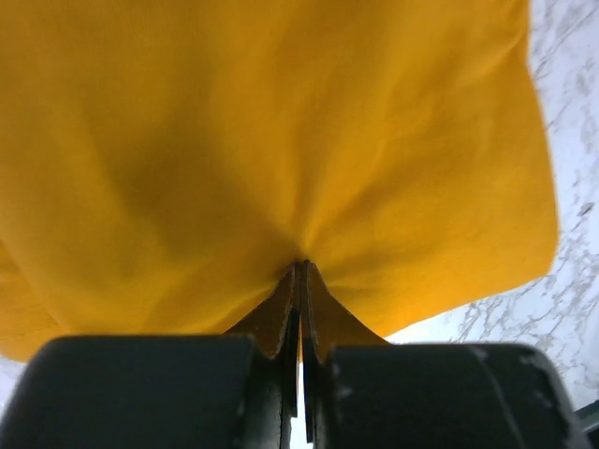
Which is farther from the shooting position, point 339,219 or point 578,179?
point 578,179

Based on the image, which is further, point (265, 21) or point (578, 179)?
point (578, 179)

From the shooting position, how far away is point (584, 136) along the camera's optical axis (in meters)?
0.21

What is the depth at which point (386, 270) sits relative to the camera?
0.17 metres

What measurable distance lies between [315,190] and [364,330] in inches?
3.10

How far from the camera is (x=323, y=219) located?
15.6cm

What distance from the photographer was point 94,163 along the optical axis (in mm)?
125

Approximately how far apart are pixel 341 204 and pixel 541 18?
13.1 cm

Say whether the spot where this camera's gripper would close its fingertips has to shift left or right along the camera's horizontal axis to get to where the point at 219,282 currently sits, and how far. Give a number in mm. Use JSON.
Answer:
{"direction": "left", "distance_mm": 33}

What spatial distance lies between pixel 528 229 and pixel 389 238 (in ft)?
0.28

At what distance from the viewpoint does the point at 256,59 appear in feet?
0.43

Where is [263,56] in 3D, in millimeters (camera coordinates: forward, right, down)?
(131, -15, -61)

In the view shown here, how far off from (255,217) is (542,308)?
23.3 cm

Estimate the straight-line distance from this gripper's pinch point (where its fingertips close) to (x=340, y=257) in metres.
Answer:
0.02

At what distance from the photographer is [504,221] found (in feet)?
0.61

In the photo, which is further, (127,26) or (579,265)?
(579,265)

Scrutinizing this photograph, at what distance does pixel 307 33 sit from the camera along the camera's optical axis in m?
0.13

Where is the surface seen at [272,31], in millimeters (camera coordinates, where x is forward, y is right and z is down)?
(129, -11, -69)

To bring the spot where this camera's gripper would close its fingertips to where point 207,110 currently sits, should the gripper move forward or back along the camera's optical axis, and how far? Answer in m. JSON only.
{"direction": "back", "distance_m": 0.019}

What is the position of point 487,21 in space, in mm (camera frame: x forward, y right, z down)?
(151, 76, -85)

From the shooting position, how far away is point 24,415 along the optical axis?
0.099ft

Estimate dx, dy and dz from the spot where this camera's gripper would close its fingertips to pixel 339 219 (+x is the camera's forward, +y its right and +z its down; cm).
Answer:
(1.0, 1.7, -2.1)

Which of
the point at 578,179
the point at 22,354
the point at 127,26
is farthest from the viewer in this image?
the point at 578,179

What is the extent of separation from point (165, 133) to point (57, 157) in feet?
0.12

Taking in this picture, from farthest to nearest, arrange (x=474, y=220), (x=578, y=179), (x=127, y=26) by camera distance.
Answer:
1. (x=578, y=179)
2. (x=474, y=220)
3. (x=127, y=26)

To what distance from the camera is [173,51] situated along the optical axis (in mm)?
121

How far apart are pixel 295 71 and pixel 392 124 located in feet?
0.15
